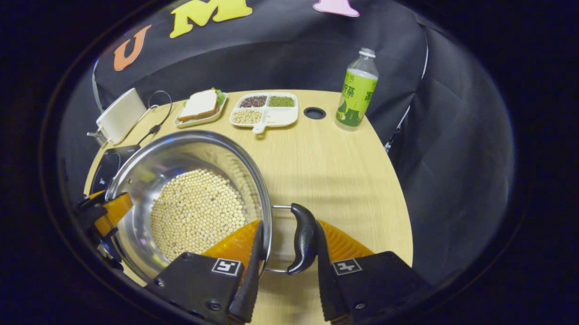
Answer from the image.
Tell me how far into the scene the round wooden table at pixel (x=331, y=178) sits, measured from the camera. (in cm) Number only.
25.1
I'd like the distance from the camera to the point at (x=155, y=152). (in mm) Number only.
181
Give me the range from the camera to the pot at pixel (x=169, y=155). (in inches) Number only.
7.8
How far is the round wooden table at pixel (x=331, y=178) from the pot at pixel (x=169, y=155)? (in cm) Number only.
28.0
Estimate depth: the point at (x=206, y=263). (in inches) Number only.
2.3
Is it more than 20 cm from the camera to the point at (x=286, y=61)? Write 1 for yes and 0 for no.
1
